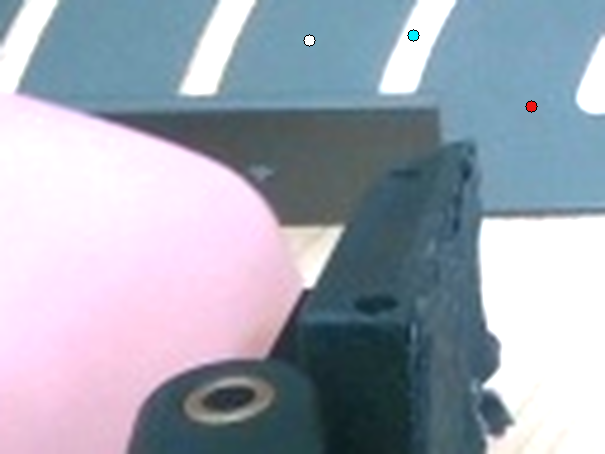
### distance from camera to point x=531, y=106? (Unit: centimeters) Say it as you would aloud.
Twenty centimetres

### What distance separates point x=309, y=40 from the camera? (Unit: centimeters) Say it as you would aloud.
Twenty-two centimetres

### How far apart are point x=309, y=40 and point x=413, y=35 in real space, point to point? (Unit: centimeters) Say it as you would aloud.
Two centimetres

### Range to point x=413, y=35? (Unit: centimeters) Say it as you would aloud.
Twenty-two centimetres

